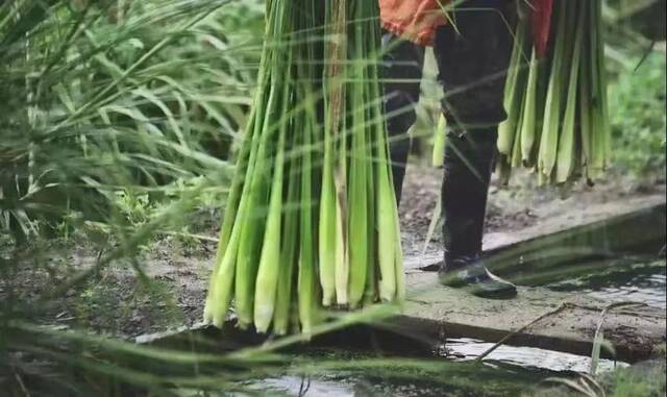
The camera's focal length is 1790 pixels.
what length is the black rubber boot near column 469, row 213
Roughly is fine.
Approximately 0.4 m
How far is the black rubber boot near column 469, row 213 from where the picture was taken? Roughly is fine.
Approximately 4.3 m
